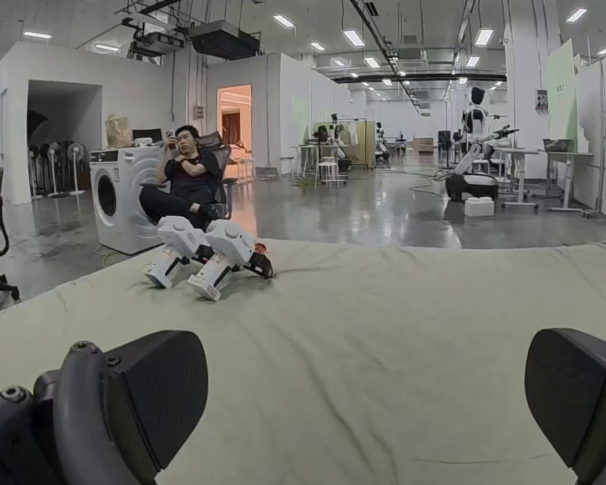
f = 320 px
<question>Which sits in front relative to the camera, the spot at pixel <221, 173> or the spot at pixel <559, 37>?</question>
<answer>The nearer one is the spot at pixel <221, 173>.</answer>
<question>Need to know if the spot at pixel <268, 450> is further from the camera than the spot at pixel <542, 244>. (Y/N)</question>
<answer>N</answer>
<question>Estimate how far from the lens the spot at pixel <571, 119> is. Give it in meters.</question>
<answer>The camera is 2.51 metres from the spot at pixel <571, 119>.</answer>
<question>Which is nearest the camera out of the spot at pixel <174, 77> and the spot at pixel <566, 112>?</question>
<answer>The spot at pixel <566, 112>.</answer>
